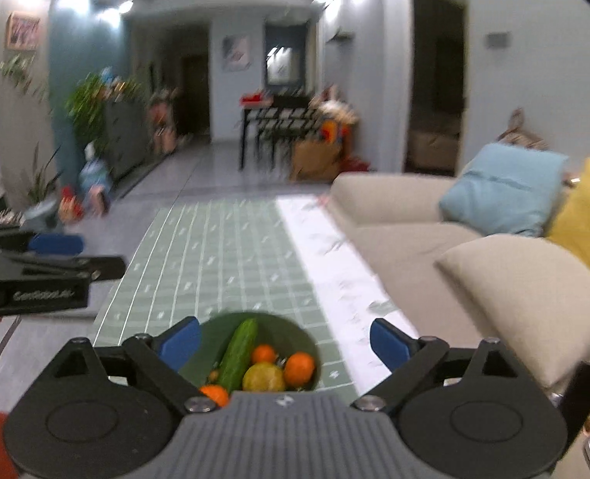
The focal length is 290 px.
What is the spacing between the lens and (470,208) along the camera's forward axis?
0.907 metres

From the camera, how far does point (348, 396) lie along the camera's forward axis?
1.252 ft

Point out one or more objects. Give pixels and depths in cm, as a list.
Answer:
- beige cushion (522, 289): 44.9 cm
- yellow-green round fruit (263, 378): 34.8 cm
- dark green round bowl (213, 339): 41.7 cm
- long green cucumber (238, 353): 38.6 cm

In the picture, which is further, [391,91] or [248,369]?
[391,91]

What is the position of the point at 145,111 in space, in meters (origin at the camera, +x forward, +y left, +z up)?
(3.678, 2.251, 1.977)

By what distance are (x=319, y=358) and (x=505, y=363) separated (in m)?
0.317

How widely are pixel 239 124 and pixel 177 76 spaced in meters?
1.822

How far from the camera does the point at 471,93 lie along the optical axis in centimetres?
128.2

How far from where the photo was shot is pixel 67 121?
6.199 feet

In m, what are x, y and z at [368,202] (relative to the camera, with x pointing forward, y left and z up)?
(1.005, -0.260, 0.134)

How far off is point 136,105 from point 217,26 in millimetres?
2205

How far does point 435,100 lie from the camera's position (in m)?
3.719

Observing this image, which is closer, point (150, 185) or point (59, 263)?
point (59, 263)

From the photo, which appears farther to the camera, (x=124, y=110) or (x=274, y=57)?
(x=274, y=57)

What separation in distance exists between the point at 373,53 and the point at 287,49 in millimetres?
2742

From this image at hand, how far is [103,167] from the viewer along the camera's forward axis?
7.177ft

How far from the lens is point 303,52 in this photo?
4347mm

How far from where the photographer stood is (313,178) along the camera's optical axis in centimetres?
271.4
